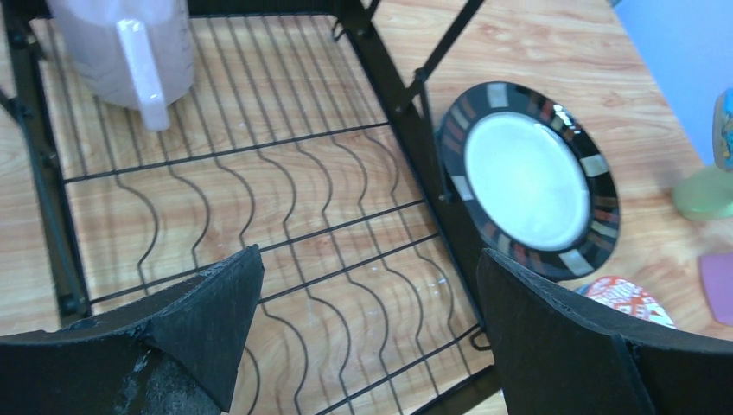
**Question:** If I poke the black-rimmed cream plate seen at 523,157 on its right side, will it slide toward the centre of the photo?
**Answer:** yes

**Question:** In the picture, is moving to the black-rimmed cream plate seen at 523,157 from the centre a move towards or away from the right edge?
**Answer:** towards

